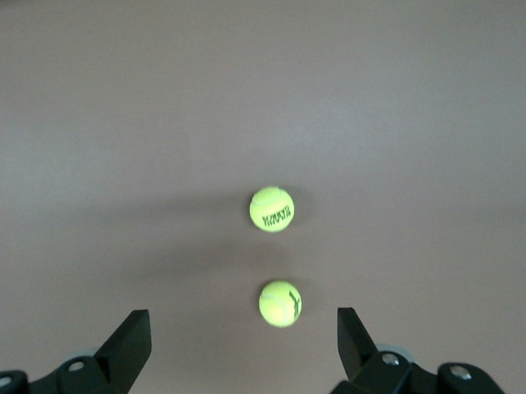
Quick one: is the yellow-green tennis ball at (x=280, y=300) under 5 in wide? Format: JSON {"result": true}
